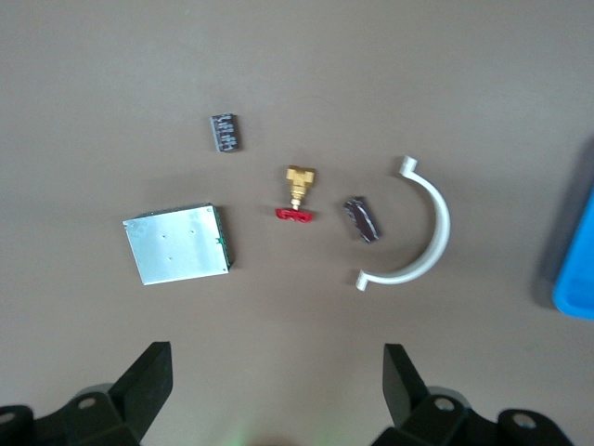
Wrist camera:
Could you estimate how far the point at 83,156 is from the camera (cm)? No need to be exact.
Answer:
About 51cm from the camera.
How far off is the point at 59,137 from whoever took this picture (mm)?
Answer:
Maybe 502mm.
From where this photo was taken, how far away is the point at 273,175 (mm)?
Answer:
Roughly 507mm.
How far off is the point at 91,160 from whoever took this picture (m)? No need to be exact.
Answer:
Maybe 0.51m.
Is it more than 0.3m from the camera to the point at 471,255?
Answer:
yes
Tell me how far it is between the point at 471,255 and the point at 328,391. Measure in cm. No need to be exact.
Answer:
approx 32cm
